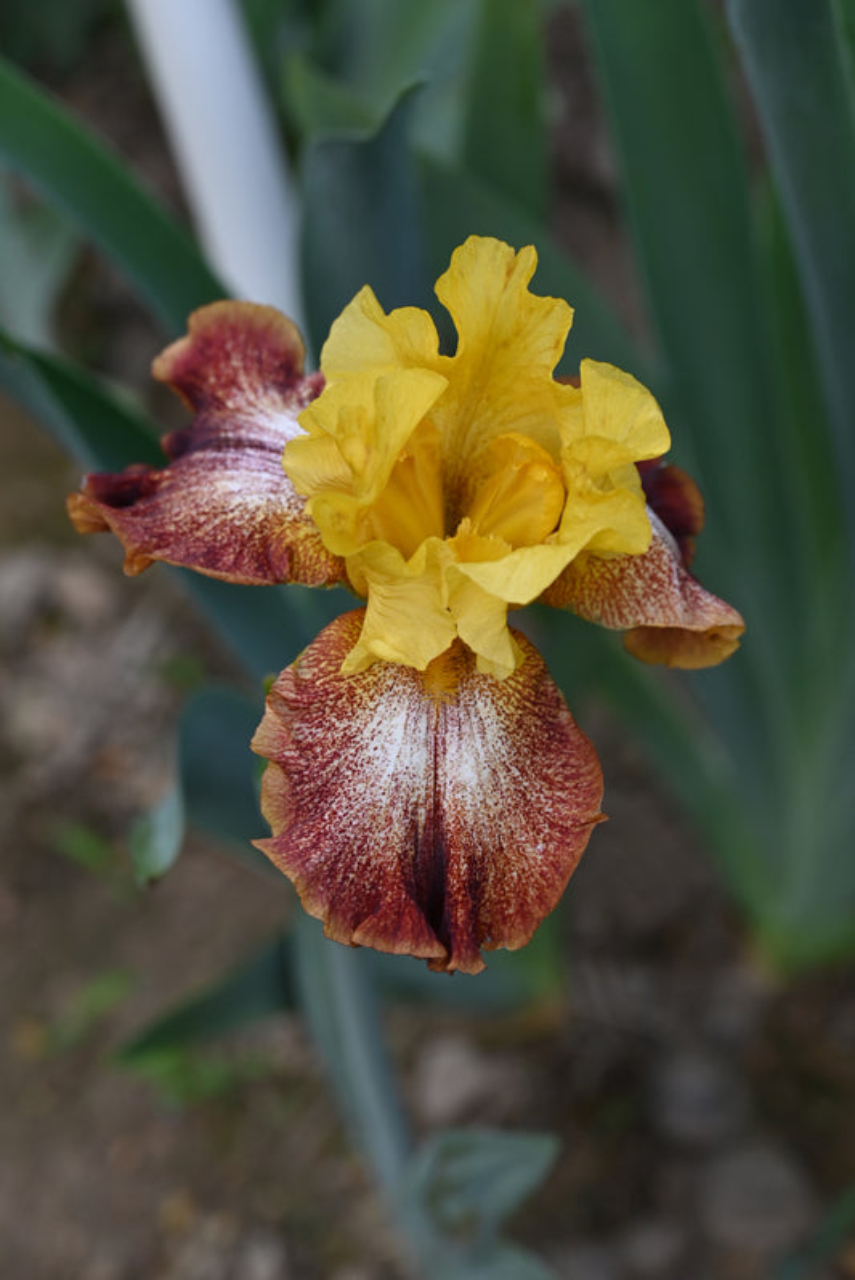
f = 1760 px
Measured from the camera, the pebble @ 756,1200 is 0.559 metres away.
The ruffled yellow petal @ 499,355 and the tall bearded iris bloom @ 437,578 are 0.043 metres apart.
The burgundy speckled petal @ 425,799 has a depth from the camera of 0.297 metres.
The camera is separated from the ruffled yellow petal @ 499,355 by 0.310 metres.
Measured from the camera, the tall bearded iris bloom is 0.297 metres away.
